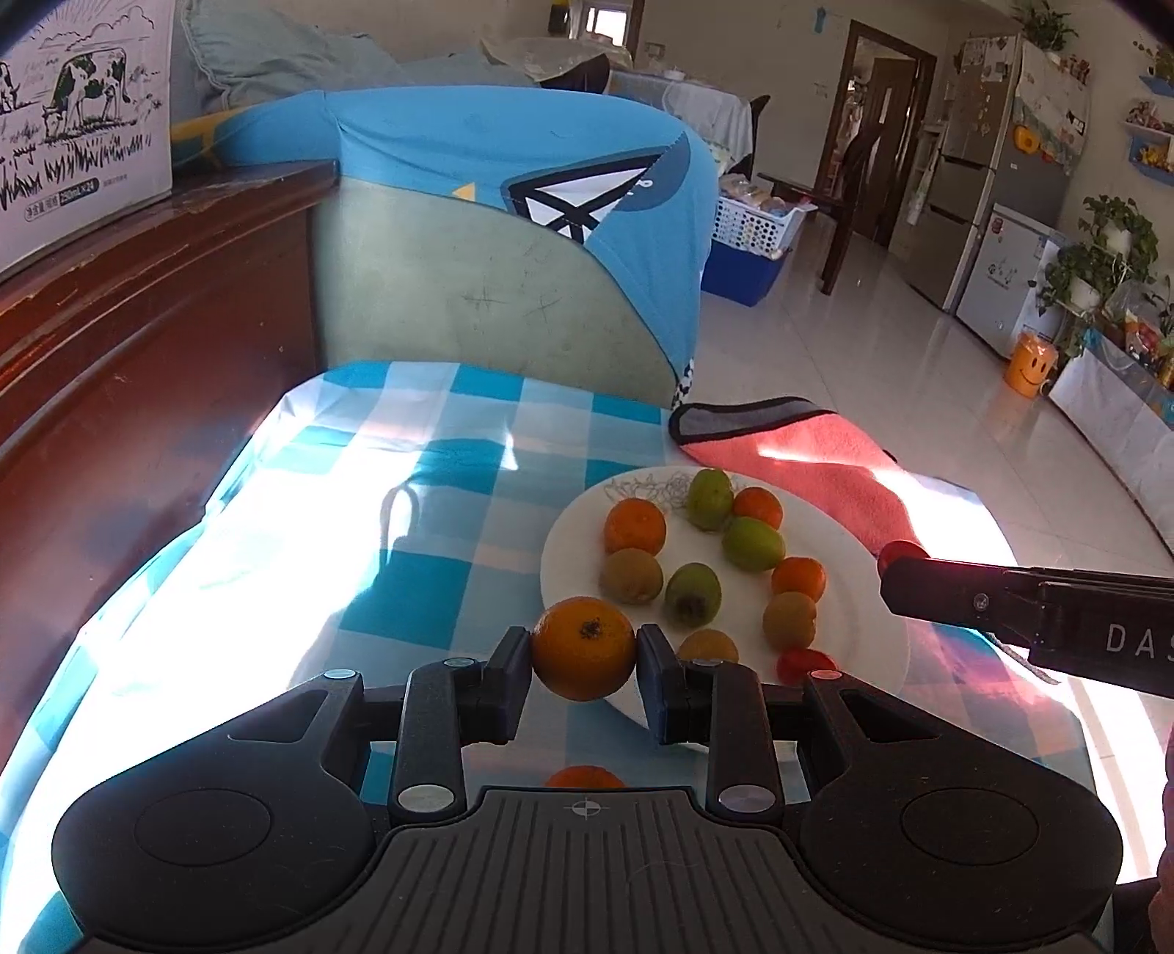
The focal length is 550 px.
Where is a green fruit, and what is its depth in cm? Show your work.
Pixel: (752, 544)
Endpoints: (724, 533), (782, 559)
Size in the image = sqrt((782 - 724)^2 + (559 - 533)^2) = 64 px
Real size ≈ 3.5 cm
Depth = focal length * real size / size in the image = 550 * 3.5 / 64 = 30.1 cm
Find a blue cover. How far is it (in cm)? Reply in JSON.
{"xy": [613, 173], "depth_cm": 33.0}
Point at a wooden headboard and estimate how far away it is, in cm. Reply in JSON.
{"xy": [152, 339], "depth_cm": 20.9}
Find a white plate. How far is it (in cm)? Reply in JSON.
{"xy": [858, 630], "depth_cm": 26.6}
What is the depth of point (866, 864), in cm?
4.5
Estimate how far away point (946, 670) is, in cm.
26.3
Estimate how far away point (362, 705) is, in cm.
9.0
